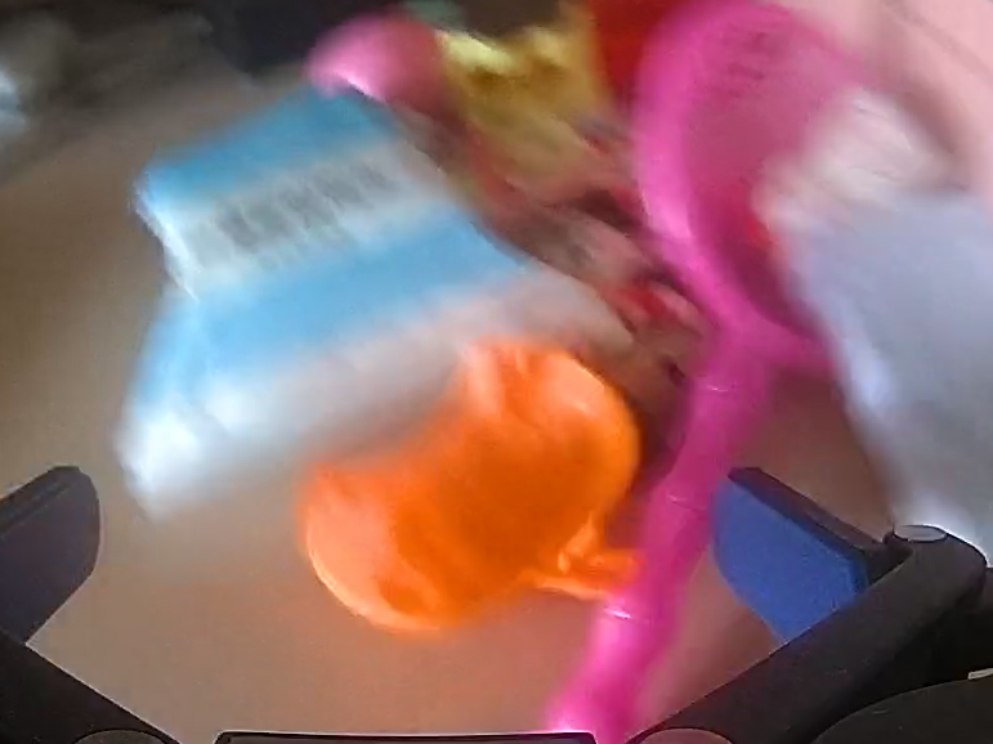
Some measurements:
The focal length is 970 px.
After applying np.flipud to the image, which would appear lower, the orange toy or the blue-and-white packet at (296, 240)?
[1] the orange toy
[2] the blue-and-white packet
2
Which side of the blue-and-white packet at (296, 240), right or left from the camera's view, is farther from the orange toy for a hand to reach in?
[1] left
[2] right
1
After swapping the blue-and-white packet at (296, 240) with the orange toy, is the blue-and-white packet at (296, 240) on the left or right side of the orange toy, as seen by the camera?
[1] right
[2] left
1
From which side of the photo should a sideways-moving cover start so that the pink toy racket stays visible longer than the white USB hub, right or left?
[1] right
[2] left
2
If this photo were flipped top to bottom, would the pink toy racket appear to the left or right of the white USB hub?
[1] left
[2] right
2
If a depth image from this camera shows near things brighter, would the white USB hub appear darker than the blue-and-white packet at (296, 240)?
[1] no
[2] yes
2
